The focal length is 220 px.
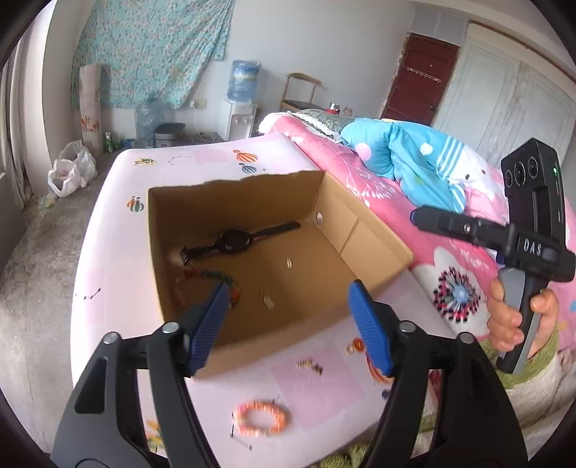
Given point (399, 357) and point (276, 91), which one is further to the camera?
point (276, 91)

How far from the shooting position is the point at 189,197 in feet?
0.917

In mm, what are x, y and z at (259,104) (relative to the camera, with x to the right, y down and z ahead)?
(-293, -1214, 1891)

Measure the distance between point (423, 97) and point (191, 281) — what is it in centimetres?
311.1

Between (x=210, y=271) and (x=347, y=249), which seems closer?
(x=210, y=271)

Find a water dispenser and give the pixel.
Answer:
[244,81]

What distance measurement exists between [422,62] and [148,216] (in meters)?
3.303

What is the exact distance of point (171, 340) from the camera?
0.213ft

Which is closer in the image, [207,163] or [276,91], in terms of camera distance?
[207,163]

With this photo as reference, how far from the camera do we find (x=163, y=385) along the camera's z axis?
4.4cm

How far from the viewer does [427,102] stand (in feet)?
6.704

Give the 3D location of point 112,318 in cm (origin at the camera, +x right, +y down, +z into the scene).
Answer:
(-23.2, 11.6, 20.2)

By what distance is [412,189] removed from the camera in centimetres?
56.8

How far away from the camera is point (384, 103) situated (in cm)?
257.1

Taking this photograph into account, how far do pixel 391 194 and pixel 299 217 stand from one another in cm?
31.5

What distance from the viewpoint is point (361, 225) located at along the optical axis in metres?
0.337

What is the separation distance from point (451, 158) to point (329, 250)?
0.640 metres

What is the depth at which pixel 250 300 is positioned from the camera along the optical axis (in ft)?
0.944
